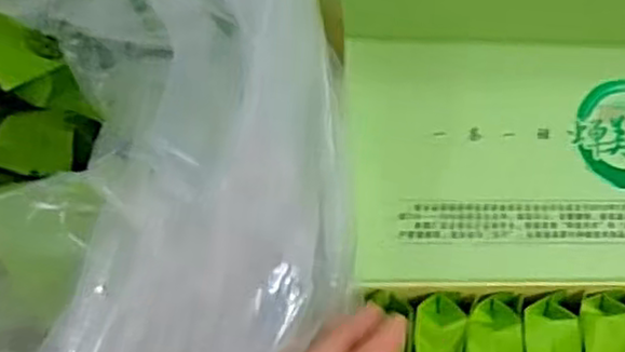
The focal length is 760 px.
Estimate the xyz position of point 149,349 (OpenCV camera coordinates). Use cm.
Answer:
(-5.4, 6.0, 27.4)

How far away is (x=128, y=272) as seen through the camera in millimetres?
289

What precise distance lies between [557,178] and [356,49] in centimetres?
11.5

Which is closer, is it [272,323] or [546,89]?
[272,323]

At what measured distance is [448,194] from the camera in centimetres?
35.8

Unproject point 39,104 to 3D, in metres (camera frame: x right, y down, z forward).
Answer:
(-0.133, -0.035, 0.418)

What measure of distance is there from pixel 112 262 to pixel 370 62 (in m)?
0.149

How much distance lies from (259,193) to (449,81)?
0.427 feet

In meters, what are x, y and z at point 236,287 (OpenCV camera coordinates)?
(-0.025, 0.040, 0.276)

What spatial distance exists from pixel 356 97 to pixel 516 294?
0.396 feet

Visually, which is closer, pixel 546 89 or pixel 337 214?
pixel 337 214

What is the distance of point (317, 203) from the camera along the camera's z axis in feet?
0.936

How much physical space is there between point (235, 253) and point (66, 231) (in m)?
0.067

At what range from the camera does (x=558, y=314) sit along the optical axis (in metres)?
0.335

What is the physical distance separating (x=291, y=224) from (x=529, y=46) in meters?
0.163

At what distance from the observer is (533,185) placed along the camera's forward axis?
0.353 metres

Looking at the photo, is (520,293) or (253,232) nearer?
(253,232)

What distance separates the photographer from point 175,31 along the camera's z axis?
29.5cm

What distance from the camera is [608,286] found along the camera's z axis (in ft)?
1.113

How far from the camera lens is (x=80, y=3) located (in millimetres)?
312

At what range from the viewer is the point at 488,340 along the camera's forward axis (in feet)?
1.092
